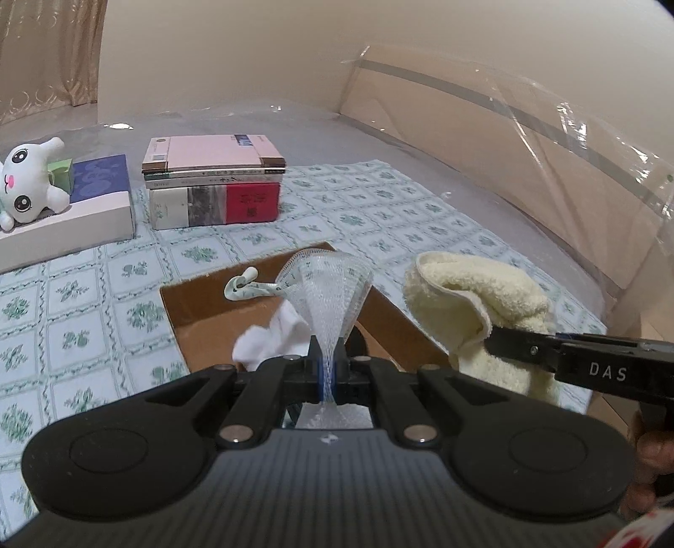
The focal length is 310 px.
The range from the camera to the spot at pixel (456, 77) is 41 inches.
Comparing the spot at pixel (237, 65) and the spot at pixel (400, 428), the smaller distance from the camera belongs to the spot at pixel (400, 428).
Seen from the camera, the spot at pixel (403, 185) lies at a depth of 33 inches.
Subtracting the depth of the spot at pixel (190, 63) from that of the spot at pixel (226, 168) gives -21 inches.
